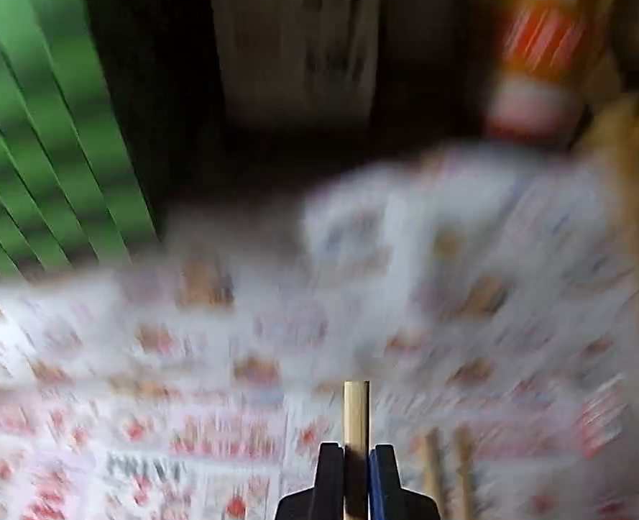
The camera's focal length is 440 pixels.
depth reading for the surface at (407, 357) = 224 mm
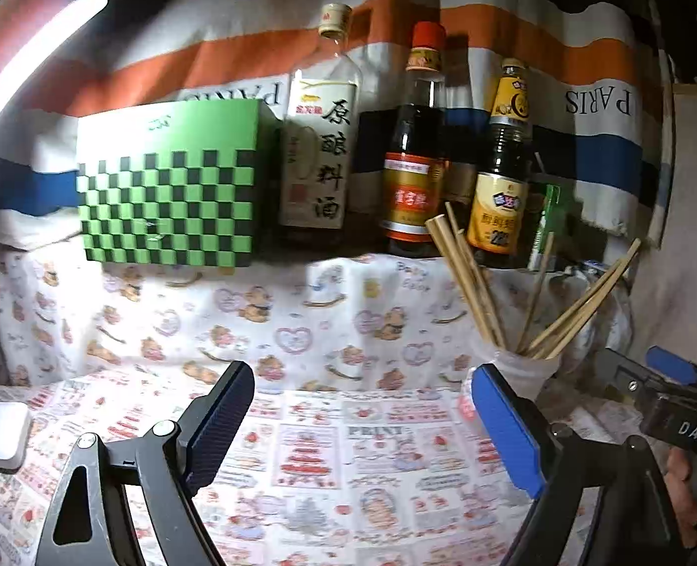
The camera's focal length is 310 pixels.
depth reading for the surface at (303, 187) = 266 mm
